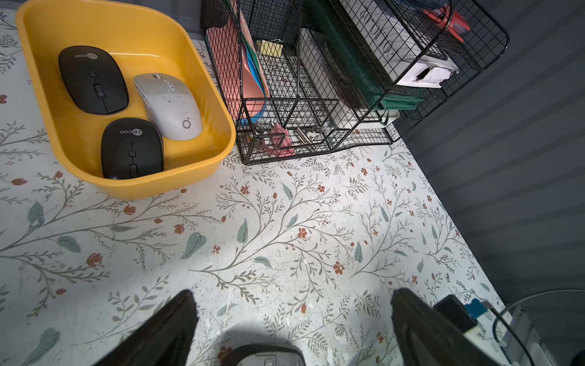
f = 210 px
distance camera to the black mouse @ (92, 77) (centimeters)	24.5
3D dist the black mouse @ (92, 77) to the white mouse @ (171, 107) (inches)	3.6
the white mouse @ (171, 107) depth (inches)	10.4
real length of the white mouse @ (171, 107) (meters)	0.092
